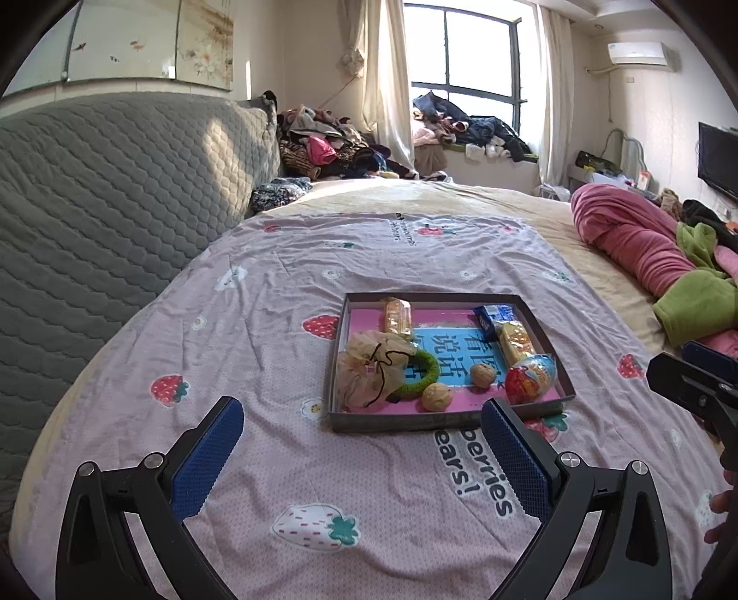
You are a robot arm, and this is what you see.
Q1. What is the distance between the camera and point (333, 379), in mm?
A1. 326

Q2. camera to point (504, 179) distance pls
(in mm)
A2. 2415

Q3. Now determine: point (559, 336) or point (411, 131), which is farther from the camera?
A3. point (411, 131)

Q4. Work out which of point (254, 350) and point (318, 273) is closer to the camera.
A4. point (254, 350)

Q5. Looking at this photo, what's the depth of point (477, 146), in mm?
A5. 2280

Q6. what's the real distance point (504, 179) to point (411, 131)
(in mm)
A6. 1078

